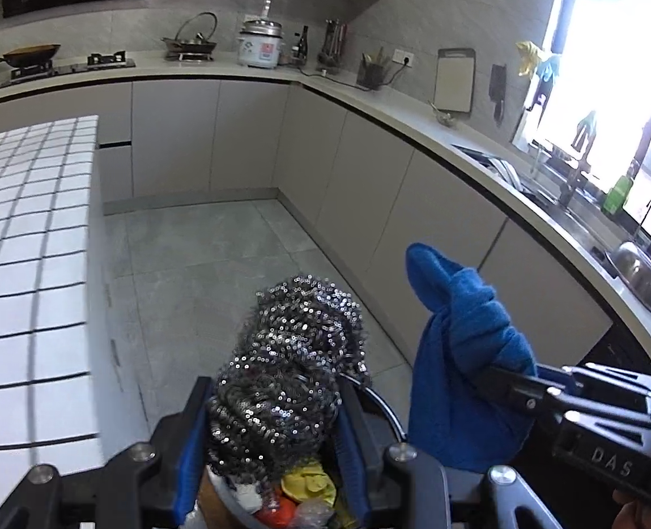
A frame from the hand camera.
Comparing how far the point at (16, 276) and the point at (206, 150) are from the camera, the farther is the point at (206, 150).
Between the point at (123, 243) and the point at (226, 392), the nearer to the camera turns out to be the point at (226, 392).
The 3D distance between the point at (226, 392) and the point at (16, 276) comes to 0.211 m.
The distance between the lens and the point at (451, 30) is 1.425 m.
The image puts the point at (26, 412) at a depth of 0.114 m.
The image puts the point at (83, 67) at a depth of 1.158 m.
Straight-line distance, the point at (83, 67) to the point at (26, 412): 1.770 m.
